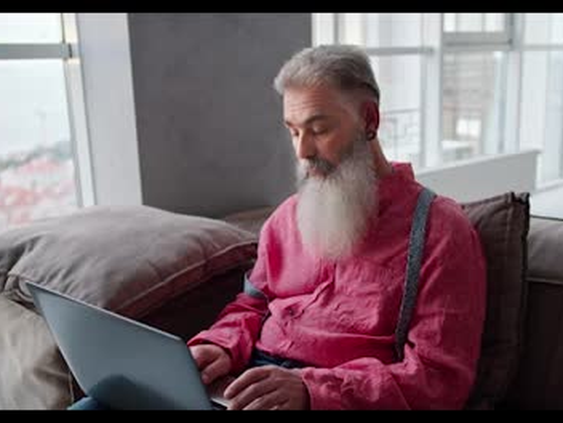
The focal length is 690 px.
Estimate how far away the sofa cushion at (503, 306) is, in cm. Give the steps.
Edge pixels: (489, 197), (495, 408)
True span ≈ 38.4 cm
Span in pixels = √((495 − 489)² + (408 − 197)²) = 211 px
Distance from the camera = focal length × true span / span in pixels = 690 × 38.4 / 211 = 125.6 cm
